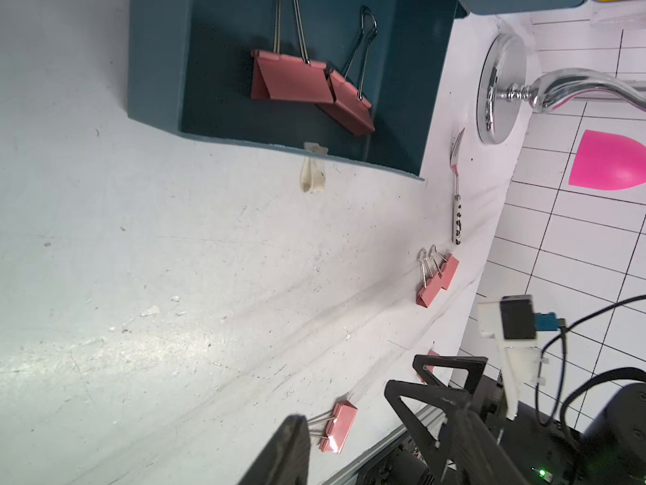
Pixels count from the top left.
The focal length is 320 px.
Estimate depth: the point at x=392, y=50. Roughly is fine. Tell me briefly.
It's 258 millimeters away.
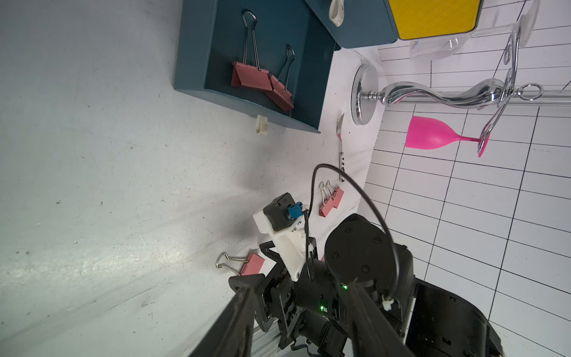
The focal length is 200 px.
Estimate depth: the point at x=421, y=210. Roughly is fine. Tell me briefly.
It's 722 millimeters away.
